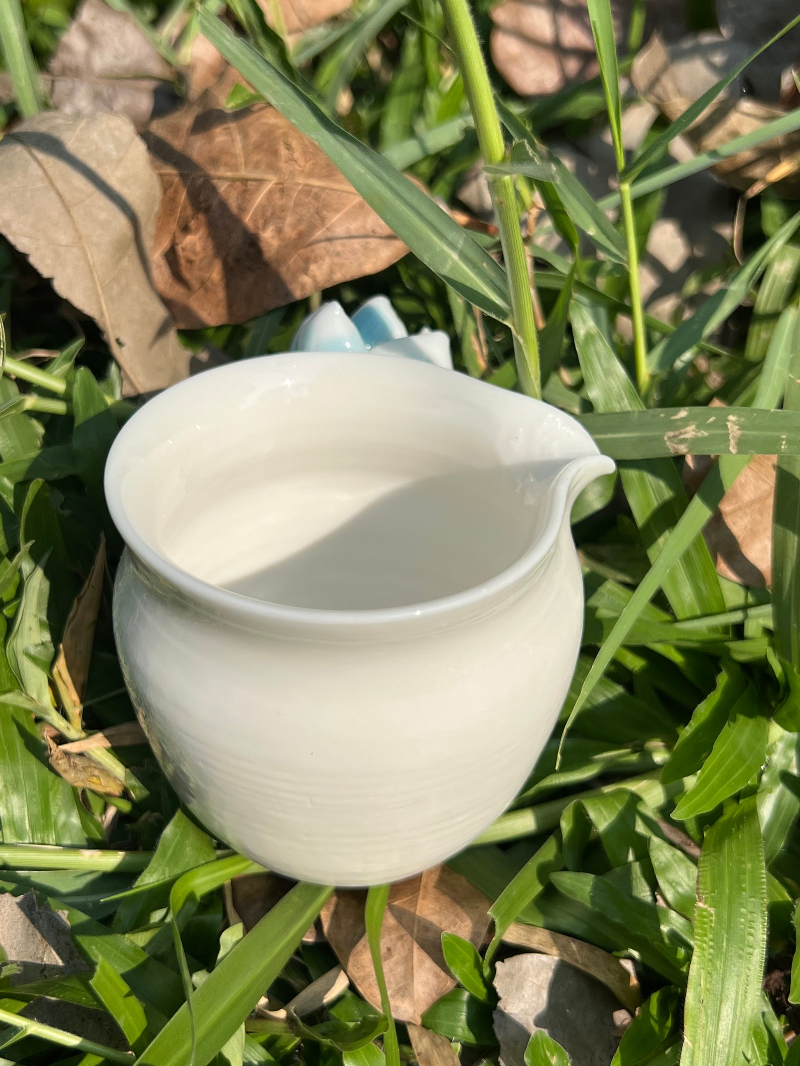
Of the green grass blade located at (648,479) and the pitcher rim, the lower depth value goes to the pitcher rim.
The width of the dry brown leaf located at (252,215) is fifty-one millimetres.
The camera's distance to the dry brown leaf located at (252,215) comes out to three hundred thirty-two millimetres.
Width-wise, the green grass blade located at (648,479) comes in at eleven millimetres.
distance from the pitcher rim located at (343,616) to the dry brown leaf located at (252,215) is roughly one hundred fifty-one millimetres
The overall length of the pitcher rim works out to seventy-four millimetres.
